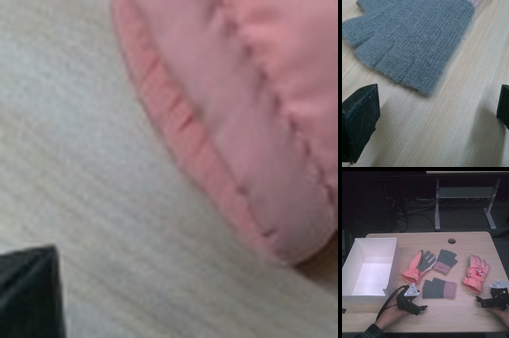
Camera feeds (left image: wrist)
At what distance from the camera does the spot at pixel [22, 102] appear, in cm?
Looks like 13.1cm.
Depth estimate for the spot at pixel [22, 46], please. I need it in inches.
Depth: 5.4in.
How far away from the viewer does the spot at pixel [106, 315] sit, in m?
0.109m.
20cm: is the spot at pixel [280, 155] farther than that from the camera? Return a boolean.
False
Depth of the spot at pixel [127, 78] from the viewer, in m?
That's 0.130m.
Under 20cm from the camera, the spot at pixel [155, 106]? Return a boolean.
True
